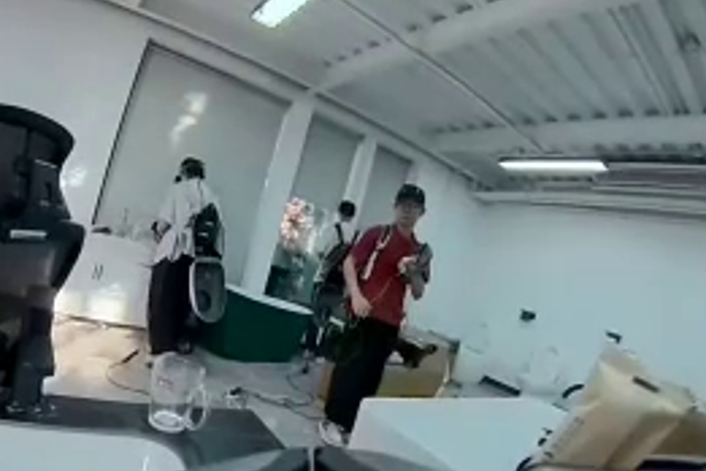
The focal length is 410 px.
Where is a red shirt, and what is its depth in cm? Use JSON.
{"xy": [382, 285], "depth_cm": 230.4}
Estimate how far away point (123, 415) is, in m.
0.595
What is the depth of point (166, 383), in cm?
58.0
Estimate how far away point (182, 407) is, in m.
0.596
